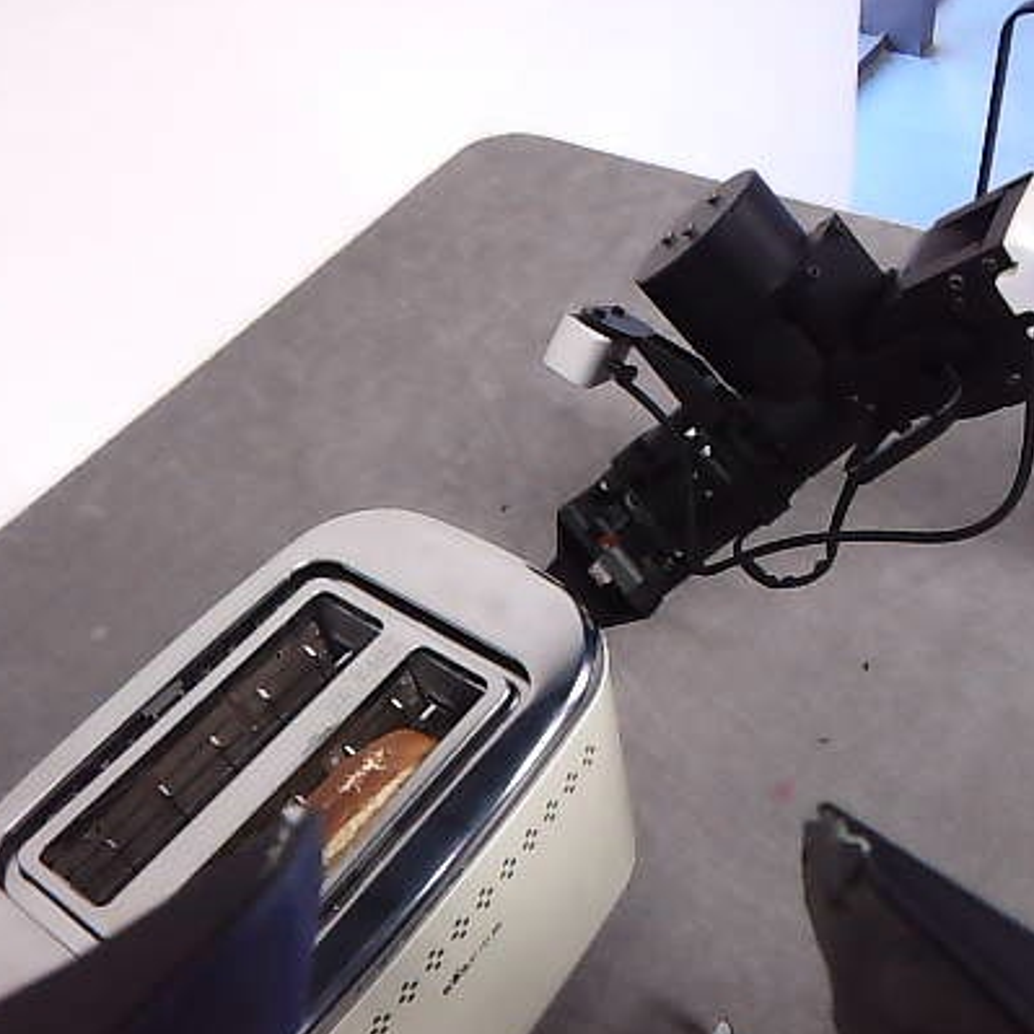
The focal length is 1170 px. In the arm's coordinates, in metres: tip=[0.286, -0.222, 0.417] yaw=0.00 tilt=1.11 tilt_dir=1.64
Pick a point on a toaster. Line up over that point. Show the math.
Toaster: pixel (387, 628)
Going straight down, the gripper lands: below the image
Error right in the image ≈ -0.102 m
Error up in the image ≈ 0.232 m
Image right, in the arm's axes = (cos(yaw), sin(yaw)) = (cos(0.00), sin(0.00)) = (1.000, 0.000)
Image up, in the arm's axes = (-sin(yaw), cos(yaw)) = (0.000, 1.000)
Move = error right * image right + error up * image up = -0.102 * (1.000, 0.000) + 0.232 * (0.000, 1.000) = (-0.102, 0.232) m
Goal = tip + move = (0.286, -0.222) + (-0.102, 0.232) = (0.184, 0.010) m
Distance to move = sqrt((-0.102)^2 + 0.232^2) = 0.253 m
Lined up before the move (within 0.02 m)? 0.253 >= 0.02, so no
